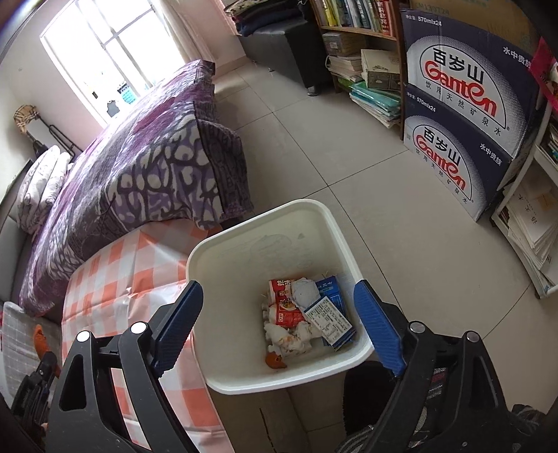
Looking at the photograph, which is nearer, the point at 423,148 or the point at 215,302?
the point at 215,302

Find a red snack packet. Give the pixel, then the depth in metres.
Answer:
(285, 303), 0.433 metres

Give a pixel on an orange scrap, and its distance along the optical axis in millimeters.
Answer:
[275,360], 364 millimeters

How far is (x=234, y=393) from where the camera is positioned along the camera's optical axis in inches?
7.34

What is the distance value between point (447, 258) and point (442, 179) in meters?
0.24

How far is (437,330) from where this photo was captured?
33.5 cm

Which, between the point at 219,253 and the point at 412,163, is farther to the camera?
the point at 412,163

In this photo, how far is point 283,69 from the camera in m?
0.99

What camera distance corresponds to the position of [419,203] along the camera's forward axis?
499 millimetres

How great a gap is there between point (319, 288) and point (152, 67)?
8.375 ft

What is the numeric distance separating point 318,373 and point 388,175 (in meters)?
0.57

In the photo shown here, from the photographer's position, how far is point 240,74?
160.2 cm

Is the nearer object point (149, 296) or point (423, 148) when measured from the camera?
point (149, 296)

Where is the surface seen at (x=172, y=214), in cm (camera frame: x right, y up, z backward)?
(-23.9, 2.7, -44.7)

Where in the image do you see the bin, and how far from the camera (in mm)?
[223,349], 269 mm

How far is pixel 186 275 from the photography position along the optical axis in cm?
29.1

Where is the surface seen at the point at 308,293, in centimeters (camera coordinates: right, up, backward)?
(5.8, -13.2, -41.3)

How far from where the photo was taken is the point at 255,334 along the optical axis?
1.295 ft

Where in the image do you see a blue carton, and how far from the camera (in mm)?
(332, 314), 362 mm

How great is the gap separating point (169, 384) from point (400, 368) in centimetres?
29.8

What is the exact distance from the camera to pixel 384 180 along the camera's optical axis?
57.2 centimetres
